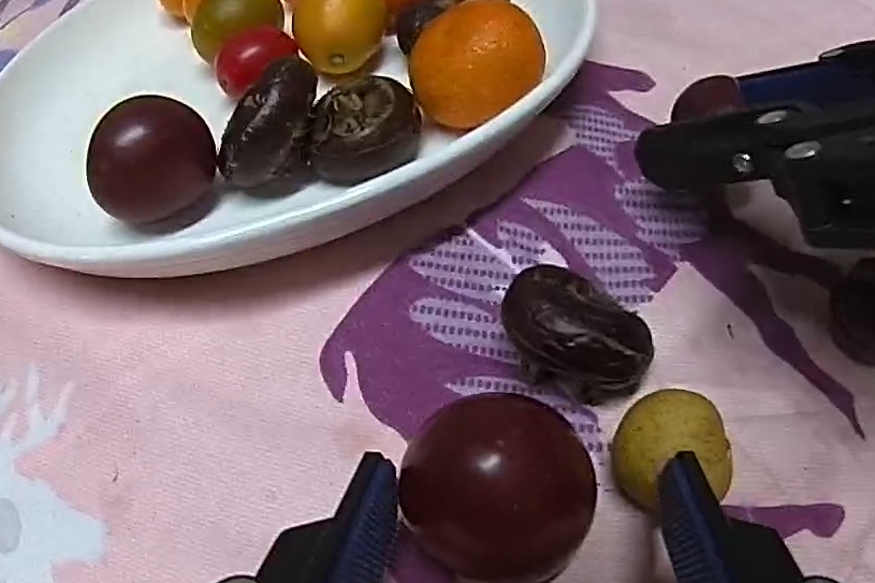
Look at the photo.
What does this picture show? A robot gripper reaches toward a dark red round fruit on a pink and purple patterned cloth, with more fruit nearby and on a white dish.
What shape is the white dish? Oval with a raised rim
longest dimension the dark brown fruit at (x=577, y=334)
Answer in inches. 1.4in
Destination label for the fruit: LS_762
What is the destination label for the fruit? The destination label for the fruit is LS_762.
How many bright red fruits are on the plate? There is one bright red fruit on the plate.
